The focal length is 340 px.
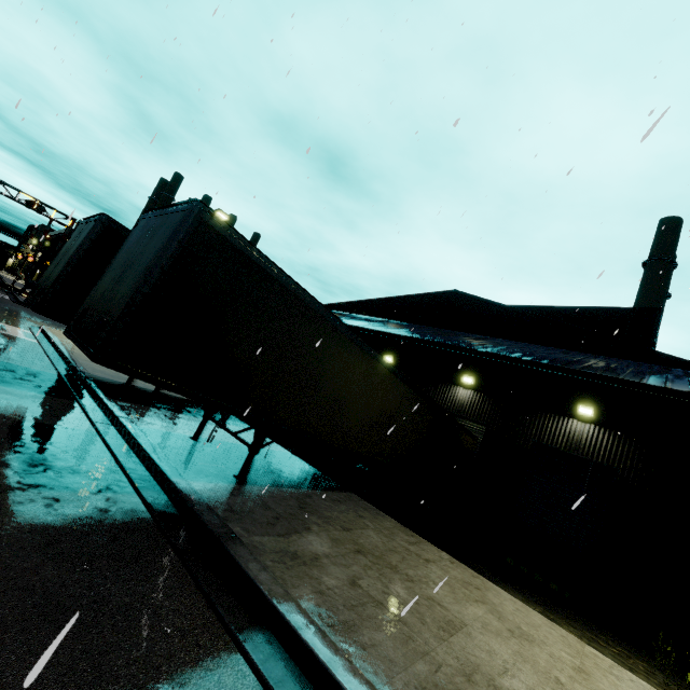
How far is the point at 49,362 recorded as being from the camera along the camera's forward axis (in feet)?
38.5

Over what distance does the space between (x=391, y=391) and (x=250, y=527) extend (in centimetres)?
588

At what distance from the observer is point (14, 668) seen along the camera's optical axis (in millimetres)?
2432

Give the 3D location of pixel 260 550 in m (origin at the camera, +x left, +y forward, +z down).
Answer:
(1.16, 4.74, 2.82)

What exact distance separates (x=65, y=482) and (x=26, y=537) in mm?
1471

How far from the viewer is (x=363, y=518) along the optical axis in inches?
310

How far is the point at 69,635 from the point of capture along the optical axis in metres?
2.82

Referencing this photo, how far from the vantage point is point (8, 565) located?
3242 mm

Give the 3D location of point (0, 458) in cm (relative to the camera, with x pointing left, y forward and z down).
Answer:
(492, 493, 163)

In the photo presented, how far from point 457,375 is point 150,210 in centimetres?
1539

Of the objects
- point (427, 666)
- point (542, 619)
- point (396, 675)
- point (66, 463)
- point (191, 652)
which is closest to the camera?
point (191, 652)

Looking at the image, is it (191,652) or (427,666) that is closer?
(191,652)

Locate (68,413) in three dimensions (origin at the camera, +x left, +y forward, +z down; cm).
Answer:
(622, 776, 154)

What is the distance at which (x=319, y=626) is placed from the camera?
3.66 m

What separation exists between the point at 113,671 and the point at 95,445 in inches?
197

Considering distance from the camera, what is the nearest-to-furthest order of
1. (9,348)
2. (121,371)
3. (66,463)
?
1. (121,371)
2. (66,463)
3. (9,348)

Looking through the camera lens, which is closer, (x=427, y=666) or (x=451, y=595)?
(x=427, y=666)

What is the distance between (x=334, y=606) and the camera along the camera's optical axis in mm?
4156

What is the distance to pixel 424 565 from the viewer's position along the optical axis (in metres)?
6.53

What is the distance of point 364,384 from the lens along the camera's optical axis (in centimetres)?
923

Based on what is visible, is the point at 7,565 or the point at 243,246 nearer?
the point at 7,565

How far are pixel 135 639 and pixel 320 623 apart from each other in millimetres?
1792

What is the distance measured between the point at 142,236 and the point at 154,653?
19.8 ft
